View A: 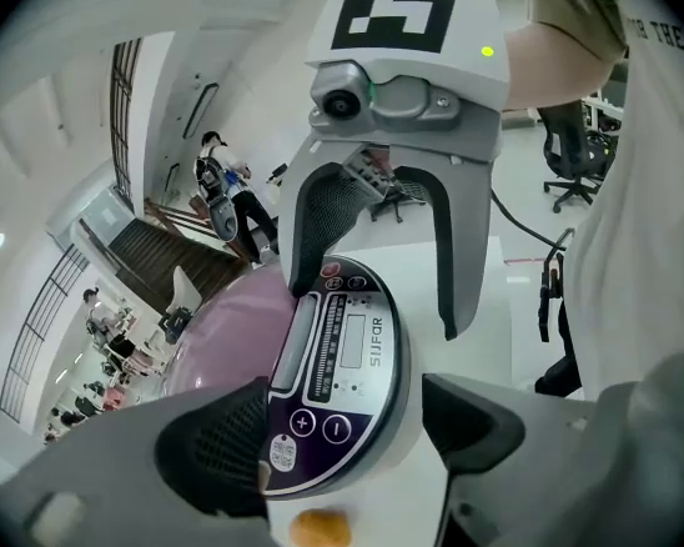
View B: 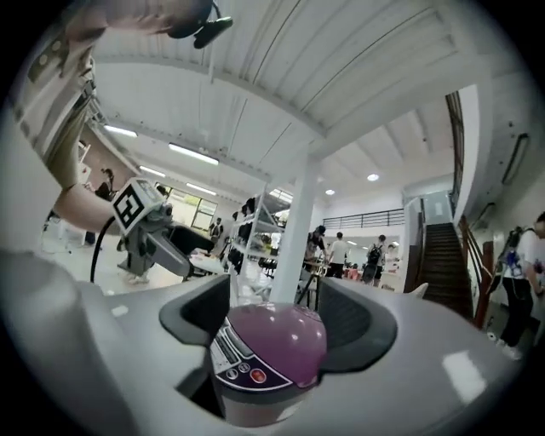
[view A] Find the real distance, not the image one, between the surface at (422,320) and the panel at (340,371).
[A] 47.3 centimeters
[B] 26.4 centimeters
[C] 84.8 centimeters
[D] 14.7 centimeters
B
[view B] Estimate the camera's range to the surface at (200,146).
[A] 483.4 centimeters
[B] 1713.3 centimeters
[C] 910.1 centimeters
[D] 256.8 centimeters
D
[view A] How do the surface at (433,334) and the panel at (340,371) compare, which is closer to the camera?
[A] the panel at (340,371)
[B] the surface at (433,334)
A
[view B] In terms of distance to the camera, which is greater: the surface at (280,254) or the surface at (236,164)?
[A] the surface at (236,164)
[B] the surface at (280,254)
A
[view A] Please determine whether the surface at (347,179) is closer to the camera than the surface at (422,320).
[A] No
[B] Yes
B
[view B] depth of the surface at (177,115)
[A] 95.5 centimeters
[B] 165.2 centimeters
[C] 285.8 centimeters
B
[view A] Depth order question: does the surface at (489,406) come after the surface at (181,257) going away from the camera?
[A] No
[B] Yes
A
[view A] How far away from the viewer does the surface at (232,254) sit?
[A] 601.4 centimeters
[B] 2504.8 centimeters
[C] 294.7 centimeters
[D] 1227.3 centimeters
C
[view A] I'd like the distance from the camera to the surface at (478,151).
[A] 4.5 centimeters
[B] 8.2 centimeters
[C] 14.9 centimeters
B
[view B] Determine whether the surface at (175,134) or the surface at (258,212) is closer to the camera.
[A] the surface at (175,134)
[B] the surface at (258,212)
B
